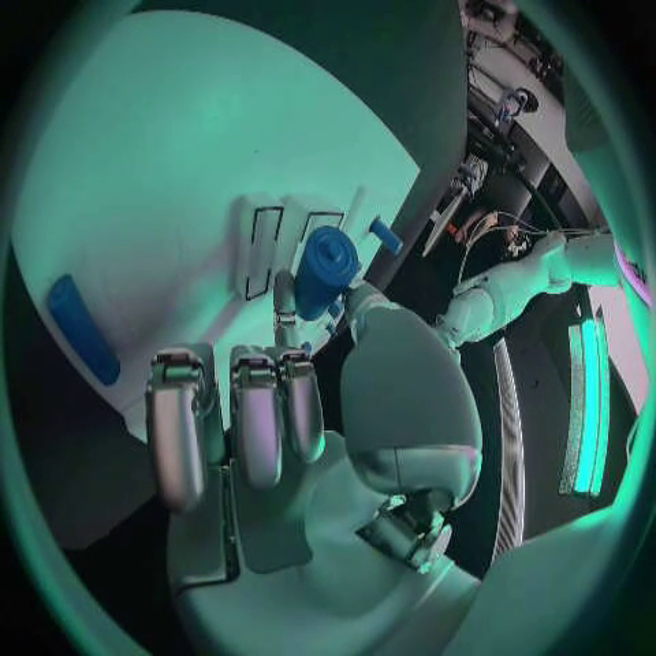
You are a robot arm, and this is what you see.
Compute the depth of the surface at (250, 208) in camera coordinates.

Depth: 8.3 cm.

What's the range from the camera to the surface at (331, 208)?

The camera is 12.0 cm from the surface at (331, 208).

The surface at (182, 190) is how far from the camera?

The surface at (182, 190) sits about 5.8 cm away.

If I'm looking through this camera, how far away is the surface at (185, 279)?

It's roughly 8.5 cm from the lens.

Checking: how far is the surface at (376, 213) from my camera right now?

Roughly 21.0 cm.

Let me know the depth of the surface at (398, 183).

The surface at (398, 183) sits about 20.5 cm away.

